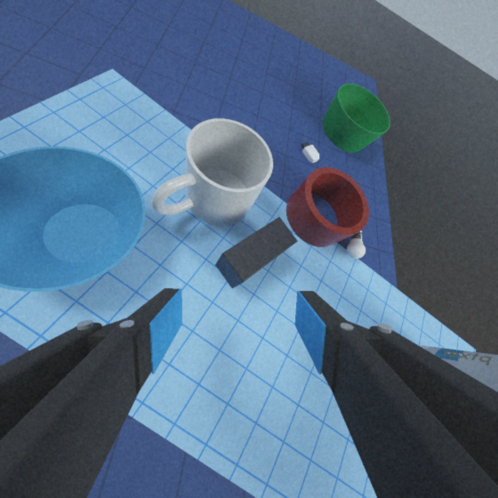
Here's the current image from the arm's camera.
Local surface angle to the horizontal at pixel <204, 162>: 90 deg
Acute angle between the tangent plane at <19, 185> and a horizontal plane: 57 deg
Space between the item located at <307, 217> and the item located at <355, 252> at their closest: 0.9 cm
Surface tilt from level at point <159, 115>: 0 deg
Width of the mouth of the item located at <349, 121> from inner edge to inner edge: 10.1 cm
